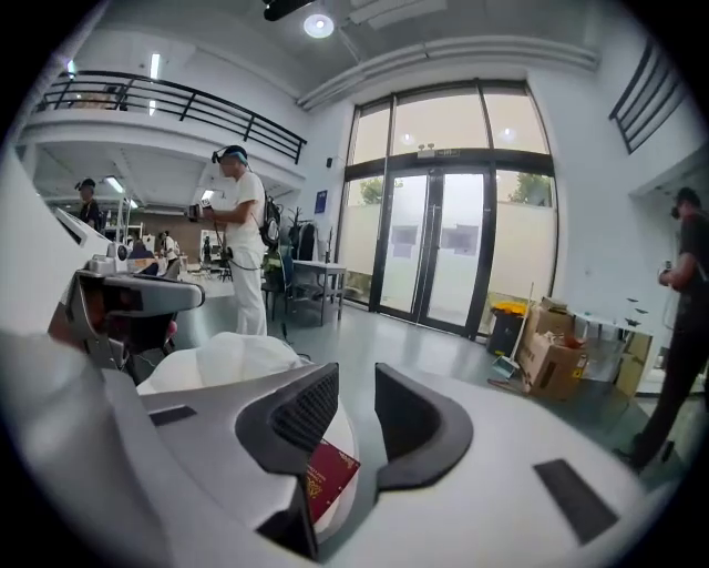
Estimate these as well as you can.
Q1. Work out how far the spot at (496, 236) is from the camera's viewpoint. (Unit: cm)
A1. 183 cm

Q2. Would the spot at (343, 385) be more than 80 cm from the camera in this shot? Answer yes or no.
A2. yes

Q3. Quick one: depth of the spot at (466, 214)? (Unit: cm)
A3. 201 cm

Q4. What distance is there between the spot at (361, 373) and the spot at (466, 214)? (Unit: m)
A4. 2.40 m

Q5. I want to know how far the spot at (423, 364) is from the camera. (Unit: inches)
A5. 58 in

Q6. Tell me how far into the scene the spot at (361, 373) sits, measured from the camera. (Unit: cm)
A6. 130 cm

